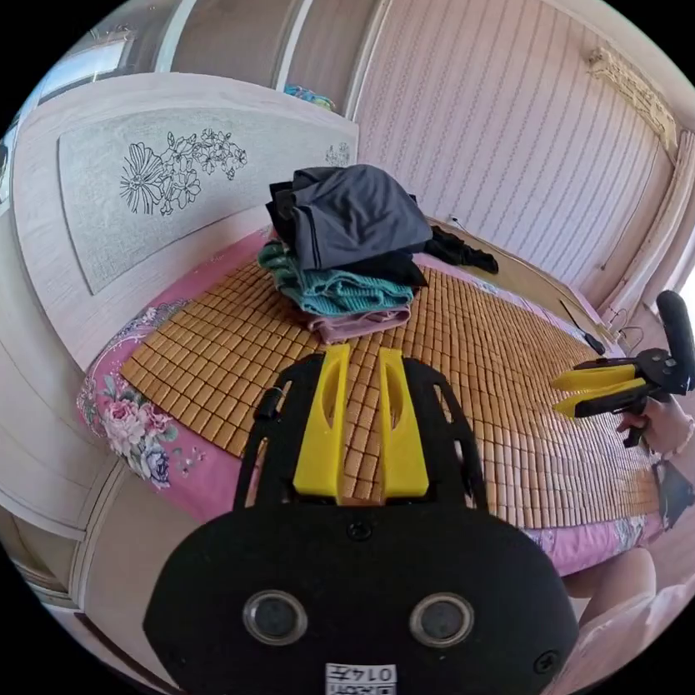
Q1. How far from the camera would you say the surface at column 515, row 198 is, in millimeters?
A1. Depth: 1392mm.

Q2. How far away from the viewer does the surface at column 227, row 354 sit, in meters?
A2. Somewhere near 0.467m.

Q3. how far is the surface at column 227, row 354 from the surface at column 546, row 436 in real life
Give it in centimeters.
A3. ~78.7cm

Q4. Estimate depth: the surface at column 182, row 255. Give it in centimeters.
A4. 57.7cm.

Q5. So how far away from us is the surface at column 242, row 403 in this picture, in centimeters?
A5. That's 40.2cm.

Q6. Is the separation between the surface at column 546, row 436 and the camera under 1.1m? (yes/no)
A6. Yes.

